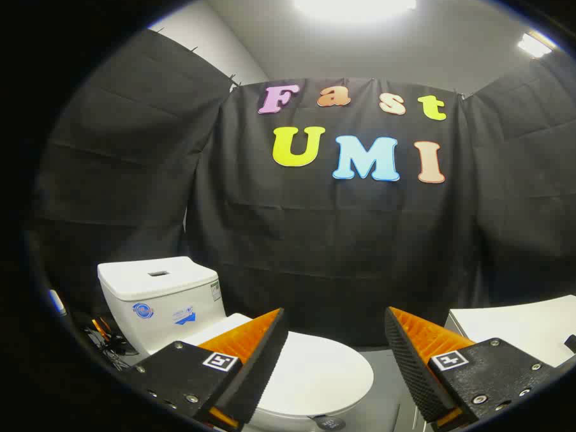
(1) How far off is the point at (x=206, y=172) from whoever took this picture?
Solution: 1240 millimetres
(2) Looking at this photo, would you say the point at (x=243, y=141) is nearer to the camera than the point at (x=508, y=191)?
Solution: No
(3) What's the distance to the point at (x=508, y=152) from the camera position?
Solution: 567 millimetres
(4) Camera-to-point at (x=286, y=239) range?
Solution: 1077 millimetres
(5) Tell me how far it is between the point at (x=286, y=239) and the point at (x=243, y=141).
Solution: 732 millimetres
(6) Guess how far the point at (x=512, y=177) is from the lens.
Solution: 536 millimetres
